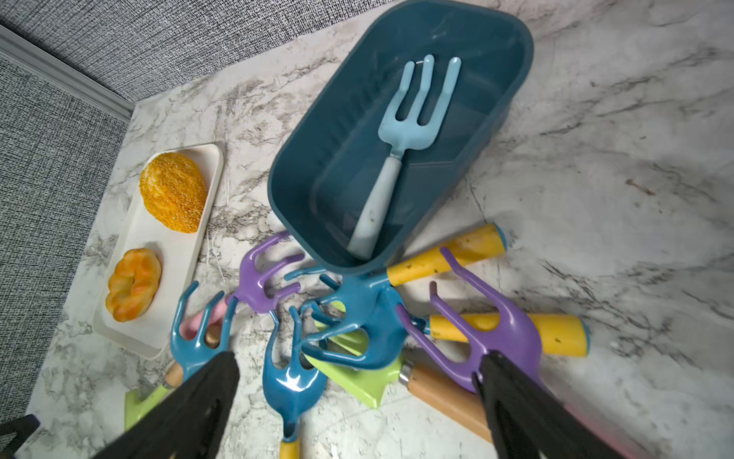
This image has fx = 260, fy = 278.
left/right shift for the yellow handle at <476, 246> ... Right by 9.6 cm
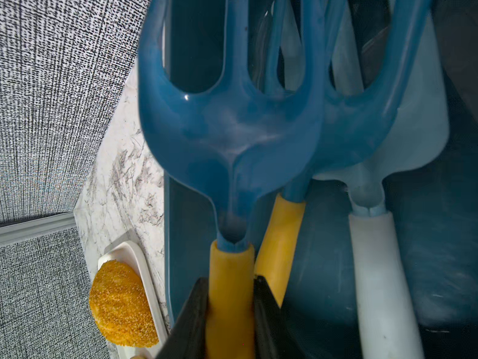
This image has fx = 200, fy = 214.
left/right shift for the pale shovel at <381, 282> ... Right by 6.9 cm
